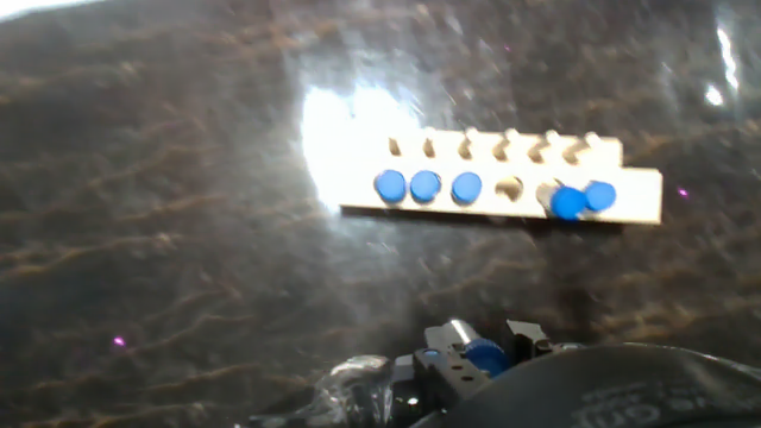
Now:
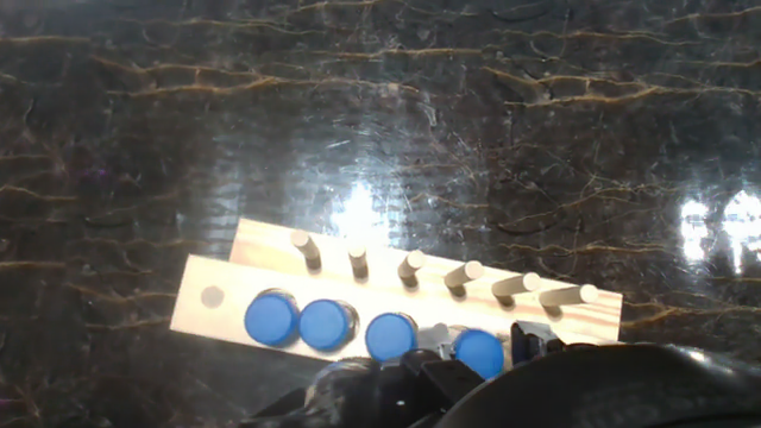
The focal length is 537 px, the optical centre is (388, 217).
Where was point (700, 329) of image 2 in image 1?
[684, 151]
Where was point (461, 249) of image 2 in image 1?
[499, 126]
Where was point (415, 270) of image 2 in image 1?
[468, 146]
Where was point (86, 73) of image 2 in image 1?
[193, 49]
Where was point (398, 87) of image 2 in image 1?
[427, 8]
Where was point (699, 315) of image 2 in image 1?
[682, 141]
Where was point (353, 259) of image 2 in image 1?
[424, 146]
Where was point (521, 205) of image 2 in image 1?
[536, 83]
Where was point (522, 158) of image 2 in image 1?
[532, 46]
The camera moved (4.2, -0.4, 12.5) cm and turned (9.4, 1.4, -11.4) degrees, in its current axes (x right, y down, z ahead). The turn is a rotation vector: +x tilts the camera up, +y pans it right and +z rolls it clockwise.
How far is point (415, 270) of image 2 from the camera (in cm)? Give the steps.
Match in image 1: (468, 146)
Lens distortion: small
Without the rotation = (468, 146) rotated by (-9.4, -1.4, 11.4) degrees = (458, 250)
Disparity in x = 458 − 415 = 43 px
Pixels from centre = 458 − 388 = 70 px
Depth = (focal length × move right − pixels from centre × move ahead) ÷ disparity = (537 × 4.2 − 70 × 12.5) ÷ 43 = (2255.4 − 875) ÷ 43 = 1380.4 ÷ 43 = 32.1 cm
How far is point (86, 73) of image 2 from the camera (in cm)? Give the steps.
Match in image 1: (193, 49)
Lens distortion: small
Without the rotation = (193, 49) rotated by (-9.4, -1.4, 11.4) degrees = (214, 106)
Disparity in x = 214 − 86 = 128 px
Pixels from centre = 214 − 388 = -174 px
Depth = (focal length × move right − pixels from centre × move ahead) ÷ disparity = (537 × 4.2 − (-174) × 12.5) ÷ 128 = (2255.4 − (-2175)) ÷ 128 = 4430.4 ÷ 128 = 34.6 cm
